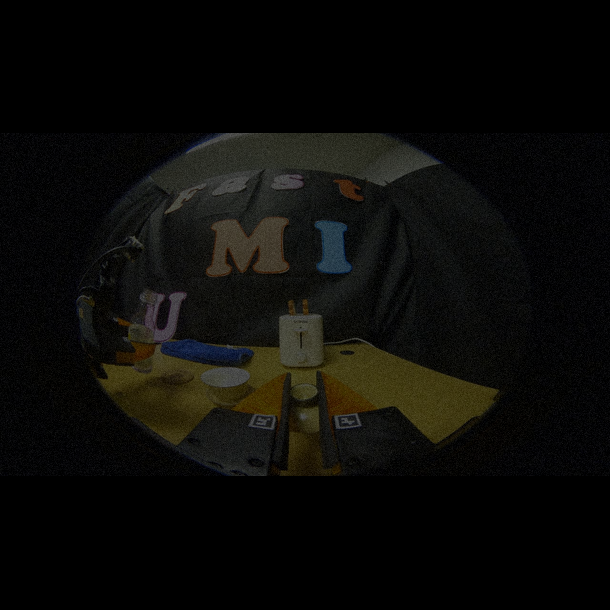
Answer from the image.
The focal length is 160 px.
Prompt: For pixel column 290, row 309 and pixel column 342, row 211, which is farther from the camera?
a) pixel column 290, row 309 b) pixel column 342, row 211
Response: b

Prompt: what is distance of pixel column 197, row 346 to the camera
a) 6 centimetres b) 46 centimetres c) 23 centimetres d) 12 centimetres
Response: b

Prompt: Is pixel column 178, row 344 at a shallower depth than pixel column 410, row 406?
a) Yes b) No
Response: b

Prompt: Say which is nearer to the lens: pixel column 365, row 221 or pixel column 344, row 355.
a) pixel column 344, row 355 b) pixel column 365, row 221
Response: a

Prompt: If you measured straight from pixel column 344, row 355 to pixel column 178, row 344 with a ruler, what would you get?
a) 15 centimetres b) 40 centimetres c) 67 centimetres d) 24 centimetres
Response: c

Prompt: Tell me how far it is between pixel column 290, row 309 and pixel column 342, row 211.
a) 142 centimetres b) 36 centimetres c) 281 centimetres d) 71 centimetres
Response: d

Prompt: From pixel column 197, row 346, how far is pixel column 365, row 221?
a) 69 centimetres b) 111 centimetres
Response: b

